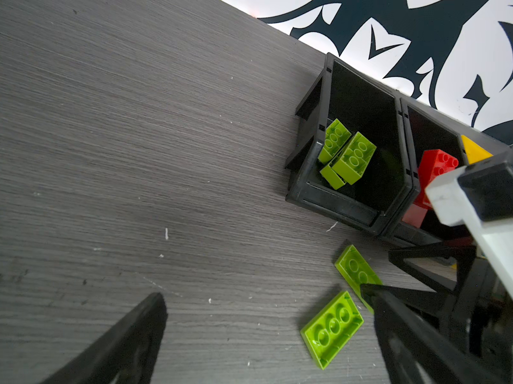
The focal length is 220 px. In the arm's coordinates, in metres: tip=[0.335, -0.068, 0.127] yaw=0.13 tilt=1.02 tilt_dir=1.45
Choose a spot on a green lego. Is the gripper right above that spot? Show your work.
Green lego: pixel (328, 331)
Spot straight below the gripper: (216, 309)
Gap right in the image ≈ 0.109 m
Gap up in the image ≈ -0.018 m
Image right, in the arm's axes = (cos(yaw), sin(yaw)) = (cos(0.13), sin(0.13)) = (0.992, 0.130)
Image up, in the arm's axes = (-sin(yaw), cos(yaw)) = (-0.130, 0.992)
Move = gap right * image right + gap up * image up = 0.109 * (0.992, 0.130) + (-0.018) * (-0.130, 0.992) = (0.110, -0.004) m
New position = tip + move = (0.335, -0.068) + (0.110, -0.004) = (0.445, -0.072) m
Length of the move = sqrt(0.110^2 + (-0.004)^2) = 0.110 m
Lined up (within 0.02 m)? 0.110 >= 0.02, so no
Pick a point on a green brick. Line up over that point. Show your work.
Green brick: pixel (352, 266)
Spot straight below the gripper: (216, 309)
Gap right in the image ≈ 0.150 m
Gap up in the image ≈ 0.040 m
Image right, in the arm's axes = (cos(yaw), sin(yaw)) = (cos(0.13), sin(0.13)) = (0.992, 0.130)
Image up, in the arm's axes = (-sin(yaw), cos(yaw)) = (-0.130, 0.992)
Move = gap right * image right + gap up * image up = 0.150 * (0.992, 0.130) + 0.040 * (-0.130, 0.992) = (0.144, 0.059) m
New position = tip + move = (0.335, -0.068) + (0.144, 0.059) = (0.479, -0.009) m
Length of the move = sqrt(0.144^2 + 0.059^2) = 0.156 m
Lined up to begin with (within 0.02 m)? 0.156 >= 0.02, so no
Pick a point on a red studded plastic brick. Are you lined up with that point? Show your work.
Red studded plastic brick: pixel (437, 163)
Spot straight below the gripper: (216, 309)
Gap right in the image ≈ 0.227 m
Gap up in the image ≈ 0.138 m
Image right, in the arm's axes = (cos(yaw), sin(yaw)) = (cos(0.13), sin(0.13)) = (0.992, 0.130)
Image up, in the arm's axes = (-sin(yaw), cos(yaw)) = (-0.130, 0.992)
Move = gap right * image right + gap up * image up = 0.227 * (0.992, 0.130) + 0.138 * (-0.130, 0.992) = (0.207, 0.166) m
New position = tip + move = (0.335, -0.068) + (0.207, 0.166) = (0.542, 0.098) m
Length of the move = sqrt(0.207^2 + 0.166^2) = 0.265 m
Lined up (within 0.02 m)? 0.265 >= 0.02, so no
